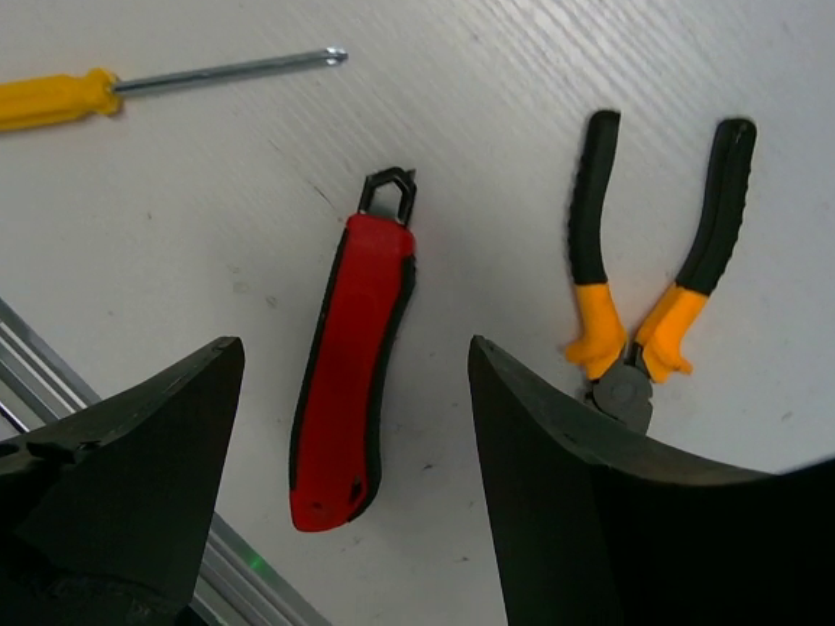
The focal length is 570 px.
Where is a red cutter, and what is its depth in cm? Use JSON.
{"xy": [335, 473], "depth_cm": 24.0}
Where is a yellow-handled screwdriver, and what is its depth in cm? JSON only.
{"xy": [54, 99], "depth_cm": 22.5}
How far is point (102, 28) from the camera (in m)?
0.23
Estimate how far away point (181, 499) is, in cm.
10.6
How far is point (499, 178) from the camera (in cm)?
21.1
